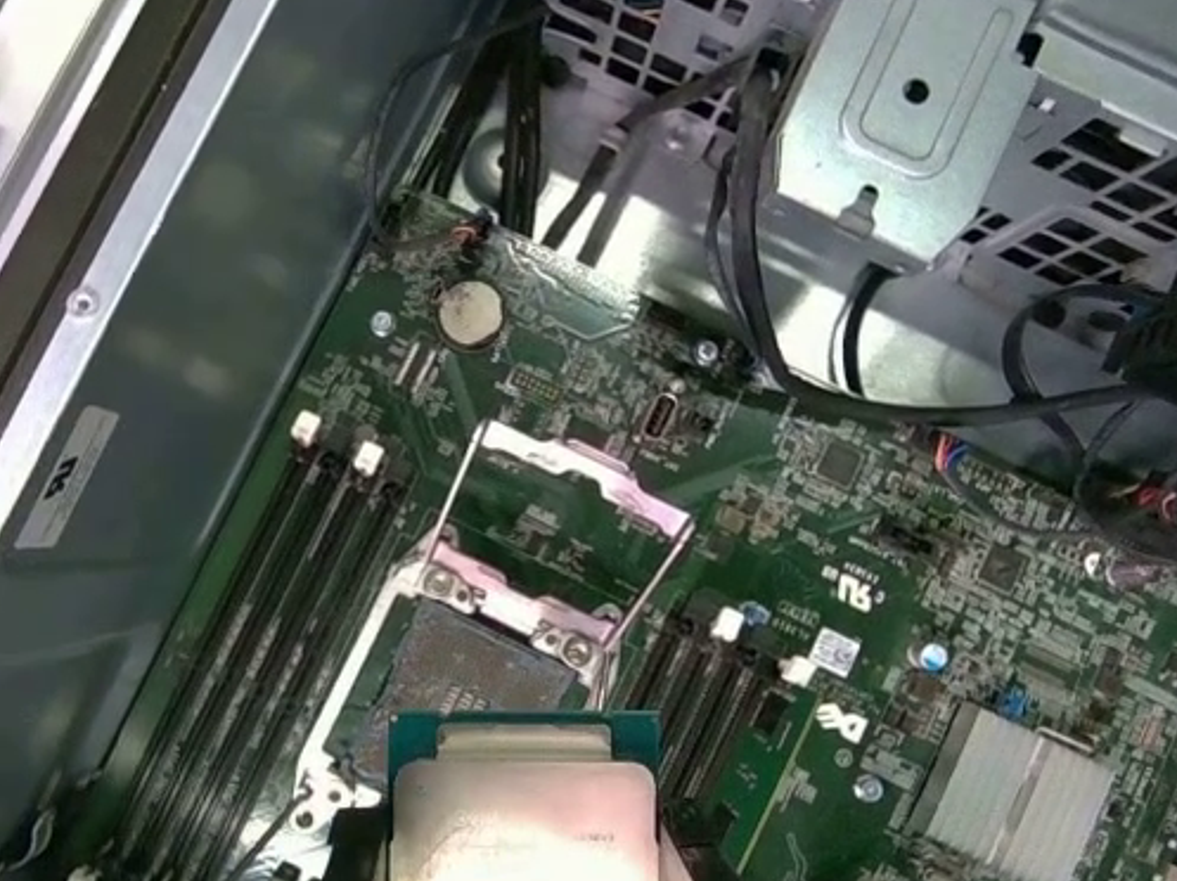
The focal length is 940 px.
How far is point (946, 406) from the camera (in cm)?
30.3
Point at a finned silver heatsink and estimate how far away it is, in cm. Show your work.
Location: (1012, 799)
Edges: (935, 765), (1091, 836)
Apparent size = sqrt((1091 - 935)^2 + (836 - 765)^2) = 171 px
True size ≈ 4.7 cm
Depth = focal length * true size / apparent size = 940 * 4.7 / 171 = 25.8 cm
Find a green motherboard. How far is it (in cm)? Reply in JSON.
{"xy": [849, 645], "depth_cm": 28.4}
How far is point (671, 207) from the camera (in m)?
0.311
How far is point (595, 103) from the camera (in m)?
0.317
